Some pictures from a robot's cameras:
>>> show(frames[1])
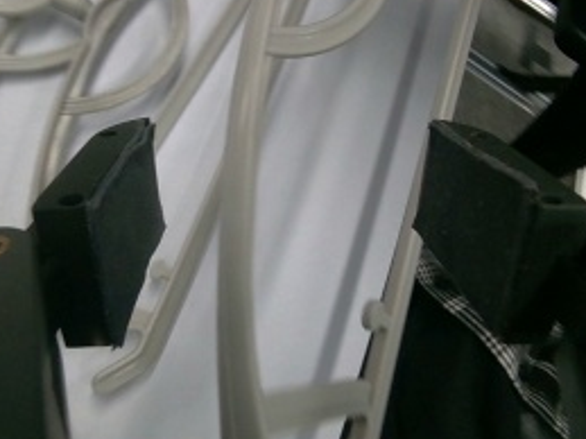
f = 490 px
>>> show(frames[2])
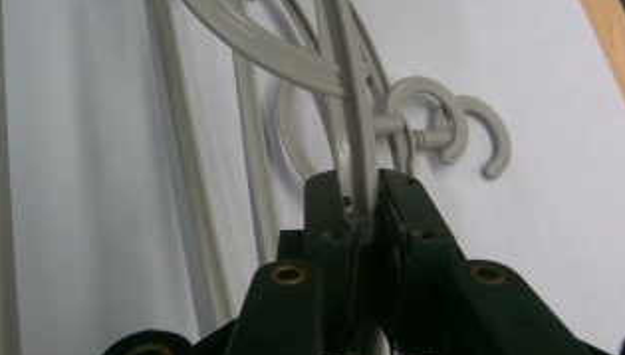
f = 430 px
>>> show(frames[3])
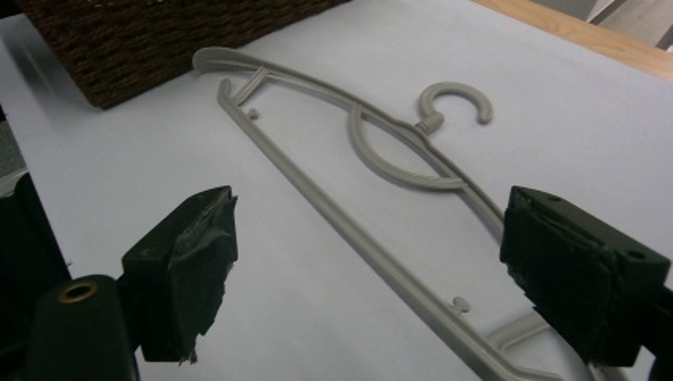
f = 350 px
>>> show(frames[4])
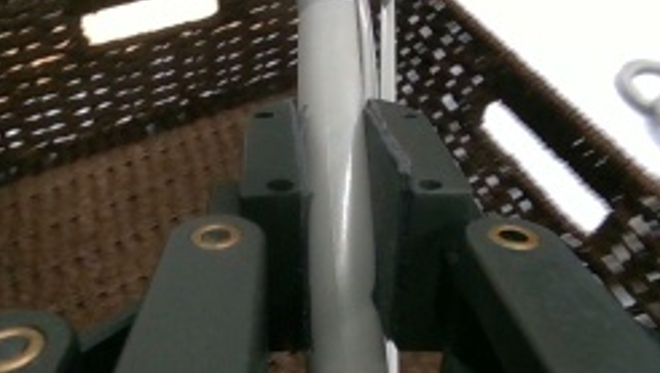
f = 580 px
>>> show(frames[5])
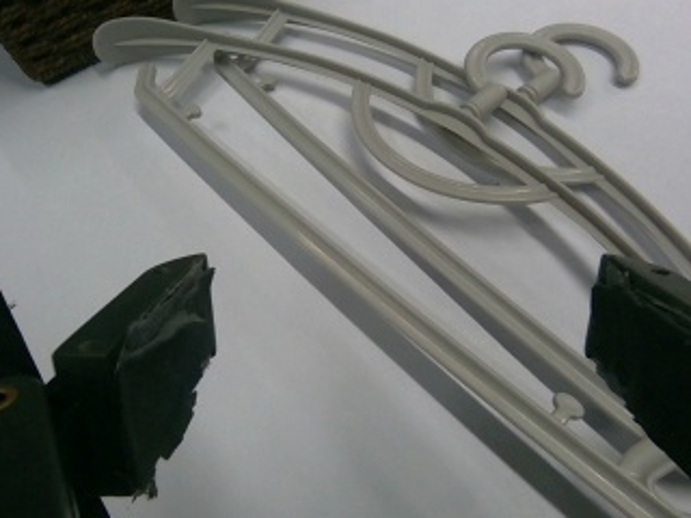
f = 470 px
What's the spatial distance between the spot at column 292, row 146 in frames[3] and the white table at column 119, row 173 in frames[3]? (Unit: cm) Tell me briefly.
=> About 14.1 cm.
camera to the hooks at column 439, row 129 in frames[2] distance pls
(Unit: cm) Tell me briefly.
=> The camera is 28.9 cm from the hooks at column 439, row 129 in frames[2].
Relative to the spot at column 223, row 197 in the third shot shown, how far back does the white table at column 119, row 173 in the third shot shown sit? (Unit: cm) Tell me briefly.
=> 18.9 cm.
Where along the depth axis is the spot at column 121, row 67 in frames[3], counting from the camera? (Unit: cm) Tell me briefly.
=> 30.8 cm, roughly.
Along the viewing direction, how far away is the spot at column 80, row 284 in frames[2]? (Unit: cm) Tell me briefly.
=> About 20.6 cm.
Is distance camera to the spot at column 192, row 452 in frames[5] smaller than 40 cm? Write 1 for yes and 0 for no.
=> 1
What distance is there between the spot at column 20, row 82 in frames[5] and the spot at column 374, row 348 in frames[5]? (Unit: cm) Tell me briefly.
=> 29.0 cm
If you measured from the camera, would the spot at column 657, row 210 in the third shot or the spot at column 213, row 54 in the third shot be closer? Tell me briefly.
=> The spot at column 657, row 210 in the third shot is closest.
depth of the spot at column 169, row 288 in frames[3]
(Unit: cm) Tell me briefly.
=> Looks like 6.5 cm.
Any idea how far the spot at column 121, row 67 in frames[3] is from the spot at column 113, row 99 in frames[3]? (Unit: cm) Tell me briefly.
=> roughly 3.1 cm
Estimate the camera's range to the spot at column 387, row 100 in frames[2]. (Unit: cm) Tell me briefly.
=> The spot at column 387, row 100 in frames[2] sits about 27.9 cm away.
